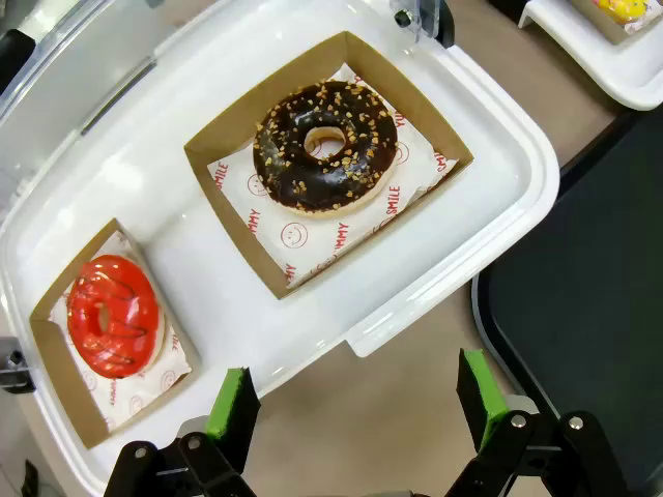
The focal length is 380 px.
Prompt: the donut at (321, 186), width
Response: 9.1 cm.

Prompt: Out of the donut at (321, 186) and the white display tray at (120, 173), which is closer in?
Response: The donut.

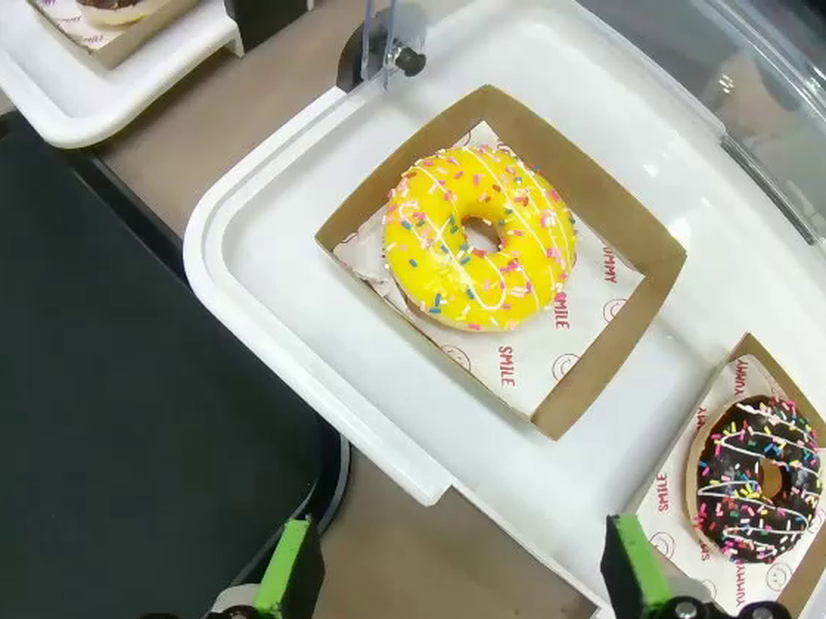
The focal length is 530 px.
Prompt: the yellow donut, width
Response: 9.1 cm.

